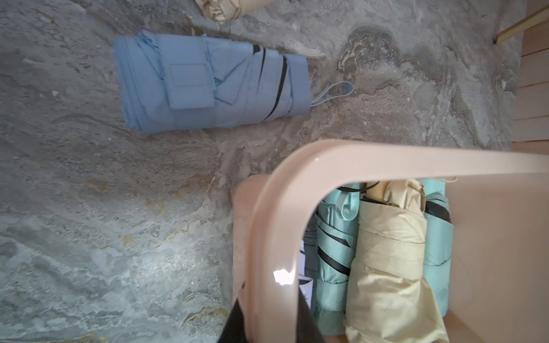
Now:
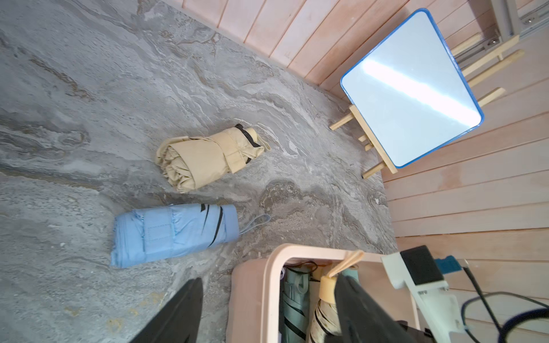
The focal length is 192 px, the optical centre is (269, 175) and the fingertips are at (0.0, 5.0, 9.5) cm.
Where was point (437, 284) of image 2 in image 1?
out of view
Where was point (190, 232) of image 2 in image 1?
[240, 84]
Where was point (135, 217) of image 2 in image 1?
[143, 42]
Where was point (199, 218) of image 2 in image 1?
[252, 62]
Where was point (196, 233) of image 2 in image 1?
[248, 89]
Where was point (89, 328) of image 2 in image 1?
[125, 208]
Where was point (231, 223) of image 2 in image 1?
[300, 83]
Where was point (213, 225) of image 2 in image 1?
[273, 80]
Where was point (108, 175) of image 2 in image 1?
out of view
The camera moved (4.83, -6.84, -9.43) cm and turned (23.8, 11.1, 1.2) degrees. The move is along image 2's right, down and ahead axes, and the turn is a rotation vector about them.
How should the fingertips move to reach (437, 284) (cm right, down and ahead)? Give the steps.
Same point in image 1: out of view, so can't triangulate
Depth by eye ≈ 17.8 cm
Right of the camera ≈ 15.6 cm
Down from the camera ≈ 9.5 cm
From the fingertips = (right, down, depth) − fingertips = (15.6, 9.5, 17.8) − (0.0, 5.0, 9.5) = (15.6, 4.5, 8.3) cm
Between the fingers? no
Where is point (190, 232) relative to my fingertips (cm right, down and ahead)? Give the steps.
Same point in image 1: (240, 84)
Lens distortion: small, but non-square pixels can throw off triangulation
Depth by eye ≈ 24.6 cm
Right of the camera ≈ -10.1 cm
Down from the camera ≈ 6.8 cm
From the fingertips = (right, down, depth) − fingertips = (-10.1, 6.8, 24.6) − (0.0, 5.0, 9.5) = (-10.1, 1.8, 15.1) cm
Between the fingers? no
